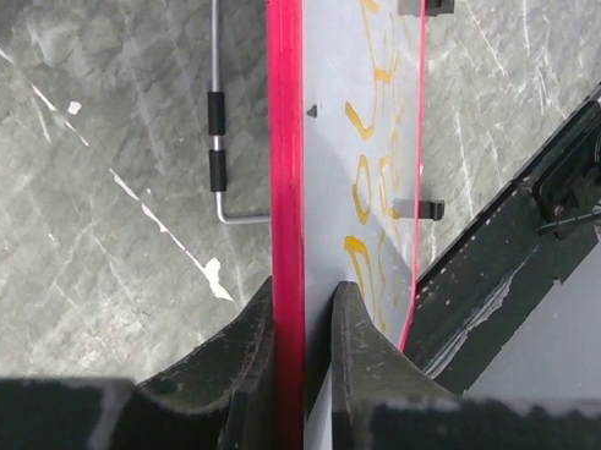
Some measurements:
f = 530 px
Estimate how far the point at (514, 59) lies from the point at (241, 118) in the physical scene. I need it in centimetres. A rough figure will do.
Around 25 centimetres.
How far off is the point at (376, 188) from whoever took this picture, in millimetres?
Around 172 millimetres.
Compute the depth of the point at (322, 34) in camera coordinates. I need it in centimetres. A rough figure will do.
Around 11 centimetres.
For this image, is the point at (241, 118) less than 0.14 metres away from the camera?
No.
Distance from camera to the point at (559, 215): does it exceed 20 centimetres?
Yes.
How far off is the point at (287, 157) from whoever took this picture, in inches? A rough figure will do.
Around 4 inches.
